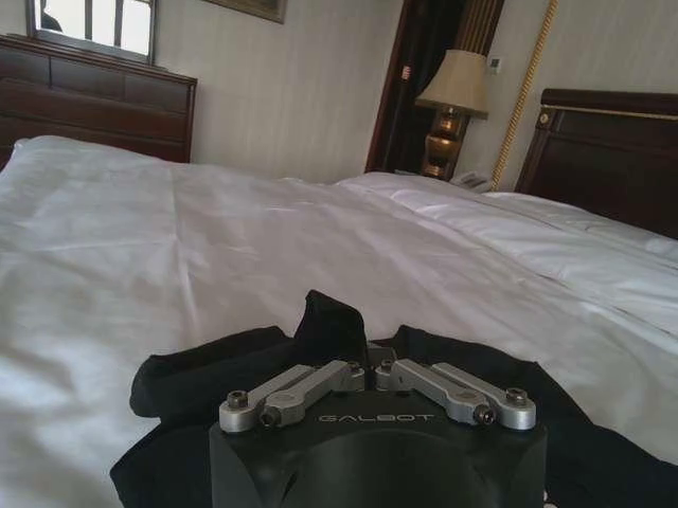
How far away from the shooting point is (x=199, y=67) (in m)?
2.968

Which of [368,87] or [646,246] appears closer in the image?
[646,246]

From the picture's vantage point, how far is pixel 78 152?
1.050 metres

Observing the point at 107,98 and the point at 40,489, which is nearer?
the point at 40,489

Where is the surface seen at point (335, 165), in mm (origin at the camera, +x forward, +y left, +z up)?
(3694, 54, 837)

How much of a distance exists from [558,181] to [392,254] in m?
1.616

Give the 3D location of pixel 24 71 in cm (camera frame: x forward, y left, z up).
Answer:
(221.0, 168.8, 100.9)

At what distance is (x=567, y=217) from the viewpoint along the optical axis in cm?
162.6

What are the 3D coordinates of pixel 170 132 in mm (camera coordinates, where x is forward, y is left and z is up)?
(2616, 1078, 804)

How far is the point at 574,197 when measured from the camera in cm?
197.0

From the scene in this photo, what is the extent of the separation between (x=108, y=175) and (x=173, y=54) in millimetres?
2396

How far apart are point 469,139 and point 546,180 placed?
0.691 meters

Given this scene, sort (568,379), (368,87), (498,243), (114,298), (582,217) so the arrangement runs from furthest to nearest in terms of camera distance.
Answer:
(368,87), (582,217), (498,243), (568,379), (114,298)

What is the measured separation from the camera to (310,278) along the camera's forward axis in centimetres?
62.7

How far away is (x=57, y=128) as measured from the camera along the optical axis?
92.94 inches

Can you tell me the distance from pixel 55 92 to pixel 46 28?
1.836ft

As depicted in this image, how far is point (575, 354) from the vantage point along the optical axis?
0.607 metres

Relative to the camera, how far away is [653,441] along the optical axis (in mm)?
432

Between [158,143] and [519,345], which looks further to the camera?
[158,143]

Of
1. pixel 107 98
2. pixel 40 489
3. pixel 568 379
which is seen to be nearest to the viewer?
pixel 40 489

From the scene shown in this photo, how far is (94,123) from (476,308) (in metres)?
2.578

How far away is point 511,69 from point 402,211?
160.4cm

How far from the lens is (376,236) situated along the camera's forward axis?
0.902 meters
